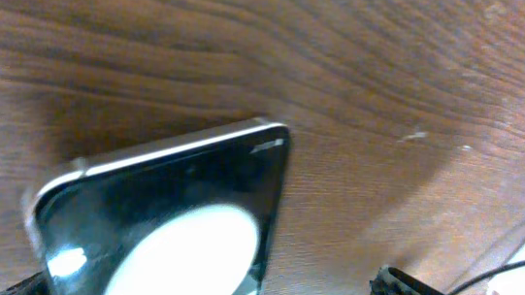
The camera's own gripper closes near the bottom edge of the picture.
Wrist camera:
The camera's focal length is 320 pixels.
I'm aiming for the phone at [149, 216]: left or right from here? I'm going with left.
